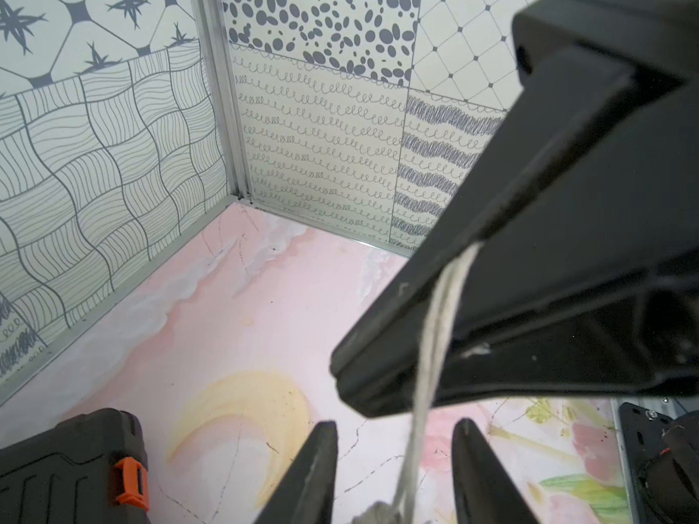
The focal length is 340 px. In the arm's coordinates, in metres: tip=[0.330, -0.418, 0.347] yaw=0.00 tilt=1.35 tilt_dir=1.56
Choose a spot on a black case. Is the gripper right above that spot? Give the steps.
Black case: at (25, 500)
Going straight down, the gripper lands at: (395, 438)
Error right in the picture: about -0.279 m
Error up in the picture: about 0.048 m, after correcting for the viewing angle (in raw pixels, the point is below the landing spot)
Picture right, in the arm's axes = (cos(yaw), sin(yaw)) = (cos(0.00), sin(0.00)) = (1.000, 0.000)
Picture up, in the arm's axes = (-sin(yaw), cos(yaw)) = (0.000, 1.000)
Move = error right * picture right + error up * picture up = -0.279 * (1.000, 0.000) + 0.048 * (0.000, 1.000) = (-0.279, 0.048) m
New position = tip + move = (0.330, -0.418) + (-0.279, 0.048) = (0.051, -0.370) m
Length of the move = sqrt((-0.279)^2 + 0.048^2) = 0.283 m
Lined up (within 0.02 m)? 0.283 >= 0.02, so no
